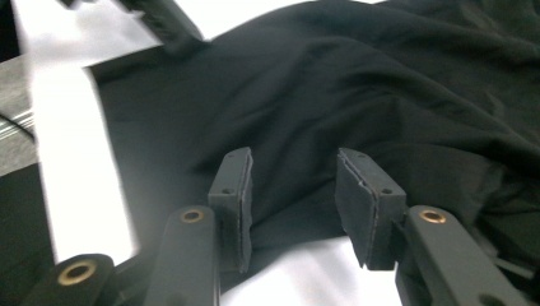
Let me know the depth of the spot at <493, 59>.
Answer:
I'd estimate 18.9 cm.
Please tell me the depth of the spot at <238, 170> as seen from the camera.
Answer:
8.9 cm.
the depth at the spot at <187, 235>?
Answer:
Maybe 6.2 cm.
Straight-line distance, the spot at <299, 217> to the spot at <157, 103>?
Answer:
Roughly 12.6 cm.
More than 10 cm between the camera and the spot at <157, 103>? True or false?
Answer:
true
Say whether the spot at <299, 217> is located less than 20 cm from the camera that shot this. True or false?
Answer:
true
